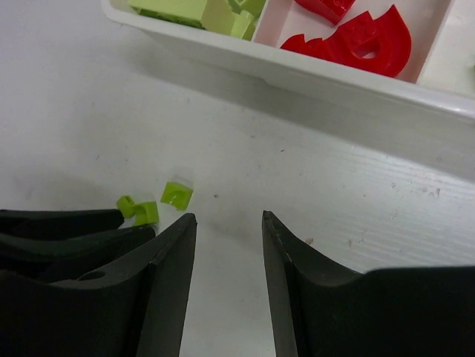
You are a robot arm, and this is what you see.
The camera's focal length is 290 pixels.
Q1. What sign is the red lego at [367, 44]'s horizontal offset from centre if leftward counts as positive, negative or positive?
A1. Negative

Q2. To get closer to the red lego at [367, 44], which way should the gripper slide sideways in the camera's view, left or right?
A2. Right

